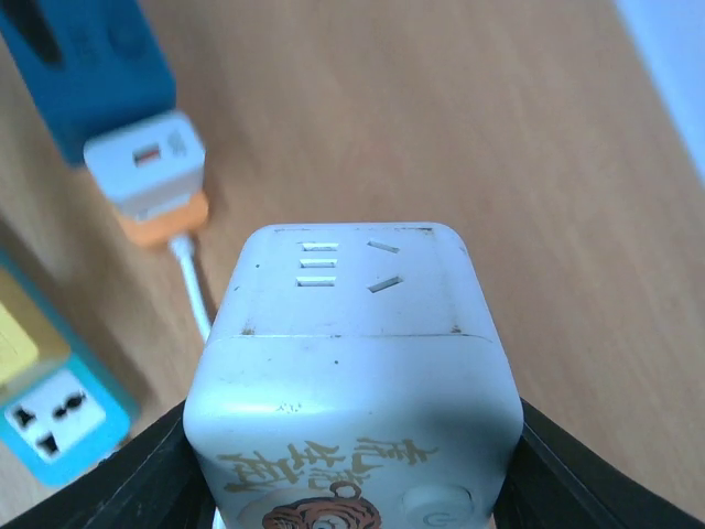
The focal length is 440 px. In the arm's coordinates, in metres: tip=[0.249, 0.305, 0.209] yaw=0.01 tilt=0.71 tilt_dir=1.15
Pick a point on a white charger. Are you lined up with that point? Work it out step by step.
White charger: pixel (354, 401)
Going straight down, the gripper lands at: (352, 414)
Error right in the picture ≈ -0.010 m
Error up in the picture ≈ 0.006 m
Picture right, in the arm's axes = (cos(yaw), sin(yaw)) = (cos(0.01), sin(0.01)) = (1.000, 0.010)
Picture up, in the arm's axes = (-sin(yaw), cos(yaw)) = (-0.010, 1.000)
Move = error right × picture right + error up × picture up = -0.010 × (1.000, 0.010) + 0.006 × (-0.010, 1.000) = (-0.010, 0.006) m
Target = tip + move = (0.249, 0.305) + (-0.010, 0.006) = (0.239, 0.311) m
Length of the move = √((-0.010)² + 0.006²) = 0.012 m
Lined up (within 0.02 m)? 0.012 < 0.02, so yes
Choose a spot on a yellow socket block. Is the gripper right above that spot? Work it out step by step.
Yellow socket block: pixel (33, 347)
Going straight down, the gripper lands at: (352, 414)
Error right in the picture ≈ -0.096 m
Error up in the picture ≈ 0.012 m
Picture right, in the arm's axes = (cos(yaw), sin(yaw)) = (cos(0.01), sin(0.01)) = (1.000, 0.010)
Picture up, in the arm's axes = (-sin(yaw), cos(yaw)) = (-0.010, 1.000)
Move = error right × picture right + error up × picture up = -0.096 × (1.000, 0.010) + 0.012 × (-0.010, 1.000) = (-0.096, 0.011) m
Target = tip + move = (0.249, 0.305) + (-0.096, 0.011) = (0.153, 0.316) m
Length of the move = √((-0.096)² + 0.011²) = 0.097 m
Lined up (within 0.02 m)? 0.097 ≥ 0.02, so no
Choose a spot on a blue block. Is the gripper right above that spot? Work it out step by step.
Blue block: pixel (91, 63)
Going straight down, the gripper lands at: (352, 414)
Error right in the picture ≈ -0.087 m
Error up in the picture ≈ 0.137 m
Picture right, in the arm's axes = (cos(yaw), sin(yaw)) = (cos(0.01), sin(0.01)) = (1.000, 0.010)
Picture up, in the arm's axes = (-sin(yaw), cos(yaw)) = (-0.010, 1.000)
Move = error right × picture right + error up × picture up = -0.087 × (1.000, 0.010) + 0.137 × (-0.010, 1.000) = (-0.088, 0.136) m
Target = tip + move = (0.249, 0.305) + (-0.088, 0.136) = (0.161, 0.441) m
Length of the move = √((-0.088)² + 0.136²) = 0.162 m
Lined up (within 0.02 m)? 0.162 ≥ 0.02, so no
